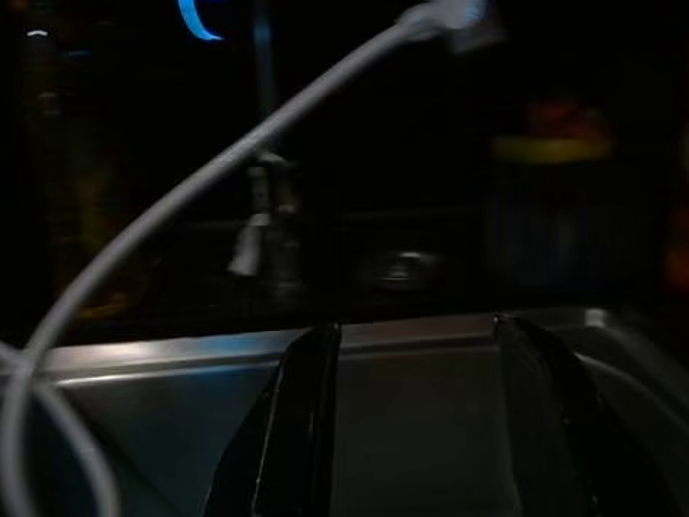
depth reading for point x=585, y=145 (inches) = 17.5
depth reading for point x=446, y=31 (inches) = 13.4
depth reading for point x=597, y=230 (inches) = 18.3
depth reading for point x=176, y=327 (inches) = 18.1
depth reading for point x=429, y=423 (inches) = 17.3
depth reading for point x=585, y=202 (inches) = 18.1
